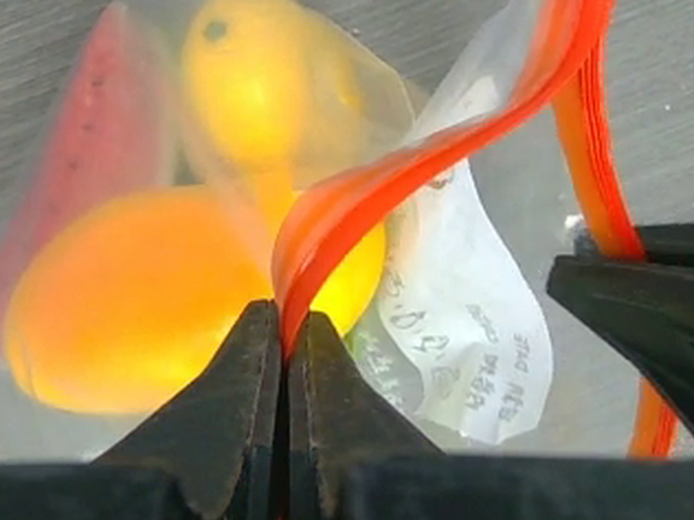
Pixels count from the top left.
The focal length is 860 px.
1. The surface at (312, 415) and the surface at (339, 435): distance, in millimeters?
6 mm
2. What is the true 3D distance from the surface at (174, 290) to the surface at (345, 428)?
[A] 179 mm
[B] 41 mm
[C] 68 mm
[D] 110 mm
A
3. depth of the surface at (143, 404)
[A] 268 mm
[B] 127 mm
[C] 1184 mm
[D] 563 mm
A
